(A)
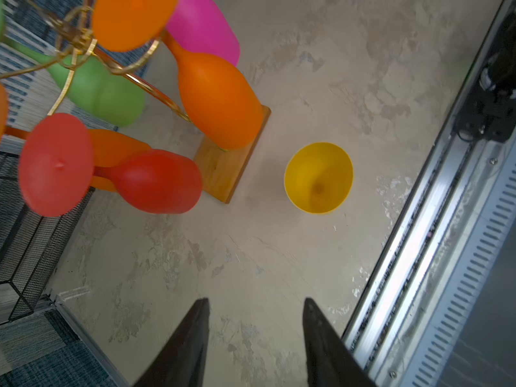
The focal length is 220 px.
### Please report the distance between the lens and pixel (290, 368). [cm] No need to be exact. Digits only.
41

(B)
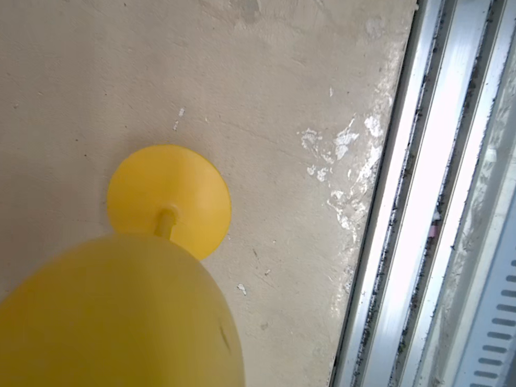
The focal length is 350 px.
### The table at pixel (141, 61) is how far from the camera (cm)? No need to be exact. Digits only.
24

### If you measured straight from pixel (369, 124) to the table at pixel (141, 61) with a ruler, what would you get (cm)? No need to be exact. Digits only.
16

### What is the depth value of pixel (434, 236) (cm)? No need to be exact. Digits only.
27

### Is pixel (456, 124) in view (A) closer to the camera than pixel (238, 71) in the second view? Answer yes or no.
no

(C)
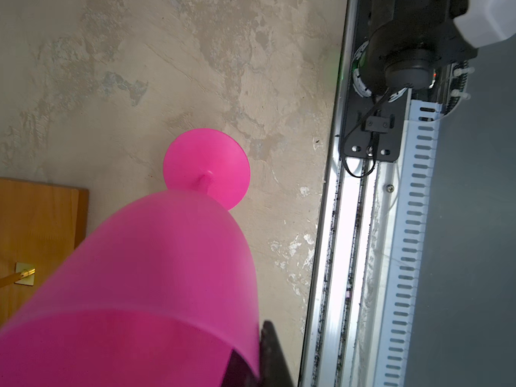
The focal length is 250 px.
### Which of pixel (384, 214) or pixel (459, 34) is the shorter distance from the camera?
pixel (459, 34)

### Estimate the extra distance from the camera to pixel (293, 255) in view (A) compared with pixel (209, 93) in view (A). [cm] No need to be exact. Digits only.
21

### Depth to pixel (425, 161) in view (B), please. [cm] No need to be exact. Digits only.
26

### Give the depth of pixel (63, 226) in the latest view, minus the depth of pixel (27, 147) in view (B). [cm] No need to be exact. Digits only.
6

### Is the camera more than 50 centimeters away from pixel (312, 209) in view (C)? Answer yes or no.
no

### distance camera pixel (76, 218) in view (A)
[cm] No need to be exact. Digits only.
61

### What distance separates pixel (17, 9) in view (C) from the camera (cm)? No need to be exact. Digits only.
32

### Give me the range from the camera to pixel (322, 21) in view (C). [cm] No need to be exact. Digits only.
31

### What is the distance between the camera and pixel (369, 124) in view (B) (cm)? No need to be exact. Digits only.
25

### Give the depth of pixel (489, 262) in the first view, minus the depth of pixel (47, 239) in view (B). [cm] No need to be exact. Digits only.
7

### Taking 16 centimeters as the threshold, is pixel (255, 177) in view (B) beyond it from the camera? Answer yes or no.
yes

